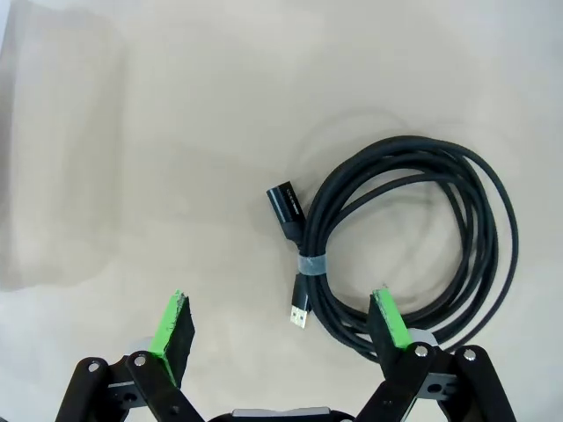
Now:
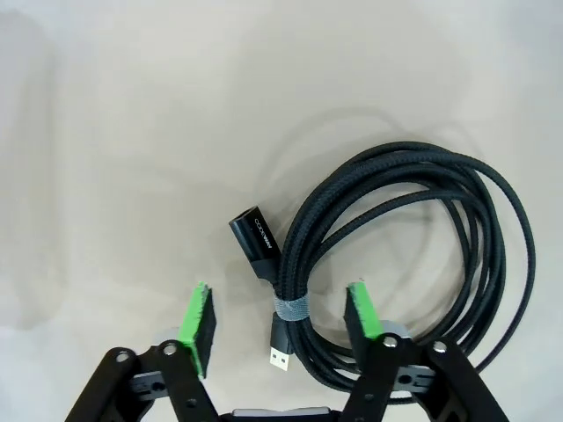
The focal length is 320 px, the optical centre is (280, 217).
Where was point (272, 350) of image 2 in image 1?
[293, 308]
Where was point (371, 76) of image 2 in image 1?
[384, 82]
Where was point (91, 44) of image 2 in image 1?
[160, 45]
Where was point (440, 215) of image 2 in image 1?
[440, 200]
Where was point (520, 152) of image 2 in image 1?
[514, 150]
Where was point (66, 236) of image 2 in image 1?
[126, 199]
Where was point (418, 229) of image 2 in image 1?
[421, 210]
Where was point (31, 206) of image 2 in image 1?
[97, 173]
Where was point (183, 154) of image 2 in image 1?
[233, 137]
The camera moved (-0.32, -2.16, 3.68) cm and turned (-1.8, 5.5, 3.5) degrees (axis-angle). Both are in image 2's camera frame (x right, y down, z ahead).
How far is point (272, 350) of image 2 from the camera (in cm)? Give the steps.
Match in image 1: (293, 308)
Lens distortion: too large to triangulate
Estimated depth ≈ 16.9 cm
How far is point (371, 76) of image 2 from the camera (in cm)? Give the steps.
Match in image 1: (384, 82)
Lens distortion: too large to triangulate
Estimated depth ≈ 13.8 cm
